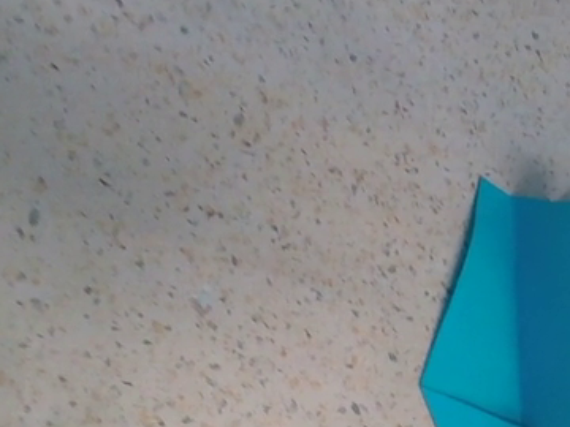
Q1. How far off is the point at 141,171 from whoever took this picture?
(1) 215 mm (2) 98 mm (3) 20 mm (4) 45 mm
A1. (1) 215 mm

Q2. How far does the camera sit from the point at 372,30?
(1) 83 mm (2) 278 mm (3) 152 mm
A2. (2) 278 mm

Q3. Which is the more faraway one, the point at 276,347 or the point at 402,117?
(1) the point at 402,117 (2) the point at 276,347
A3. (1) the point at 402,117

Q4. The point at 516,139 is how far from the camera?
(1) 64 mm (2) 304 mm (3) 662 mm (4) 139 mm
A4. (2) 304 mm

